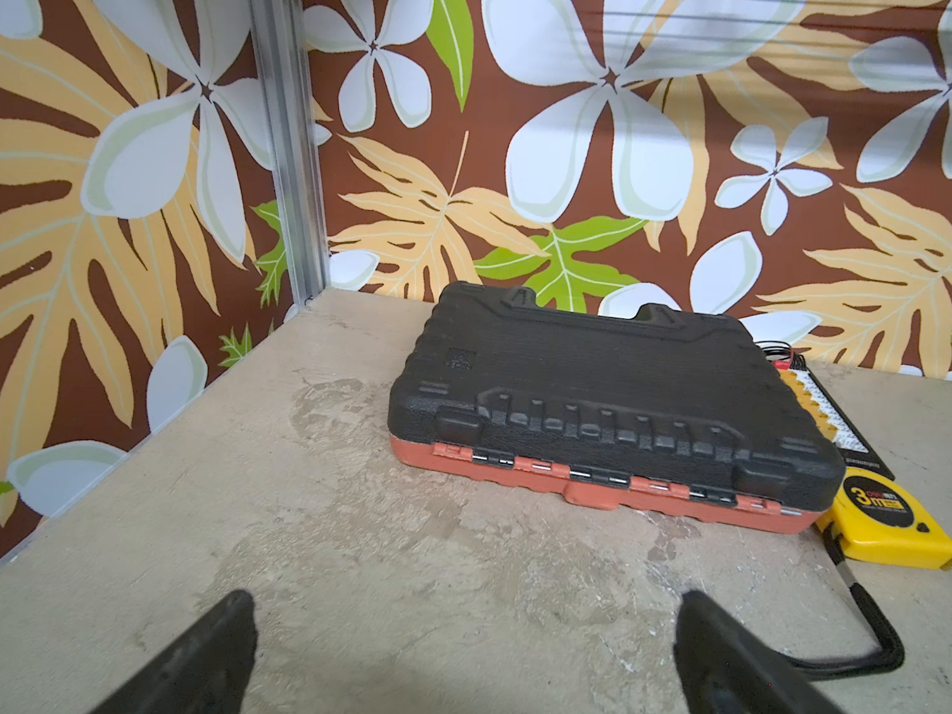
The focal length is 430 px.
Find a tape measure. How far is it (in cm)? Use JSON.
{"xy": [888, 529], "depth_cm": 24.1}
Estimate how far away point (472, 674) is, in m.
0.194
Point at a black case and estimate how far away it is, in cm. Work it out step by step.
Pixel: (655, 397)
Endpoints: (410, 354), (817, 427)
Size in the image = √((817 − 410)² + (427 − 354)²) = 413 px
Real size ≈ 25.6 cm
Distance = focal length × real size / size in the image = 430 × 25.6 / 413 = 26.7 cm
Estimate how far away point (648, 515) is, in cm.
27.0
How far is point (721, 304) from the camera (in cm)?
47.6
